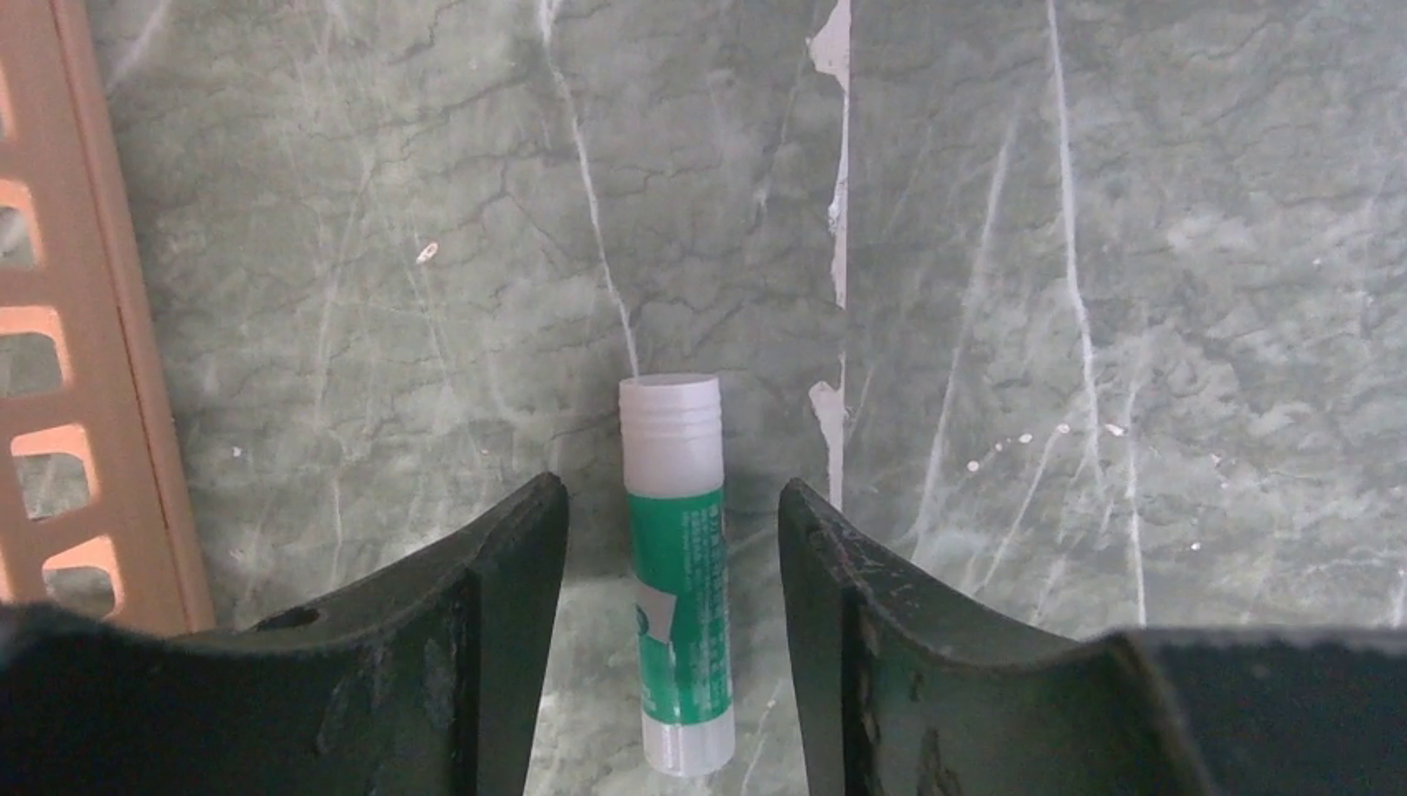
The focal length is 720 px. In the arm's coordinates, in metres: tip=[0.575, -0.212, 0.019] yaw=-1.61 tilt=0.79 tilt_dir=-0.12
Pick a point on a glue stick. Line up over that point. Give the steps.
Glue stick: pixel (671, 405)
Going straight down, the gripper lands at: (672, 486)
Gap right in the picture ≈ -0.002 m
Gap up in the picture ≈ 0.018 m
Picture right, in the arm's axes = (cos(yaw), sin(yaw)) = (cos(-1.61), sin(-1.61)) = (-0.039, -0.999)
Picture up, in the arm's axes = (-sin(yaw), cos(yaw)) = (0.999, -0.039)
Move = gap right · picture right + gap up · picture up = -0.002 · (-0.039, -0.999) + 0.018 · (0.999, -0.039) = (0.018, 0.001) m
Goal = tip + move = (0.575, -0.212) + (0.018, 0.001) = (0.593, -0.211) m
Distance to move = √(0.018² + 0.001²) = 0.018 m
Lined up before the move (within 0.02 m)? 0.018 < 0.02, so yes
